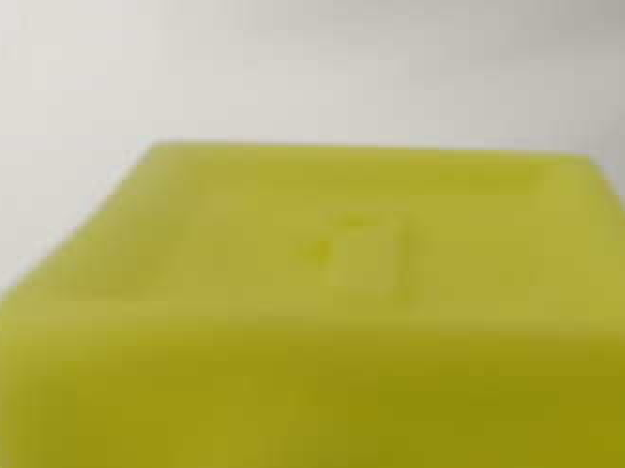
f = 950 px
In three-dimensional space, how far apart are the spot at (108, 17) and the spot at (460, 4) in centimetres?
About 13.3 cm.
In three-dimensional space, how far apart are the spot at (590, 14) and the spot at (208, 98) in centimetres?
About 14.9 cm.
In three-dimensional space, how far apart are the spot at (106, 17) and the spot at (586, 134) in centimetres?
About 19.0 cm.
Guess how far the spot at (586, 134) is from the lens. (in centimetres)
About 36.6 cm.
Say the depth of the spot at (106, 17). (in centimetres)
About 36.1 cm.
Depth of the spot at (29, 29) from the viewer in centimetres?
About 36.4 cm.
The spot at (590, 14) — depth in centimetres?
About 35.0 cm.
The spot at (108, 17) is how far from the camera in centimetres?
About 36.1 cm.
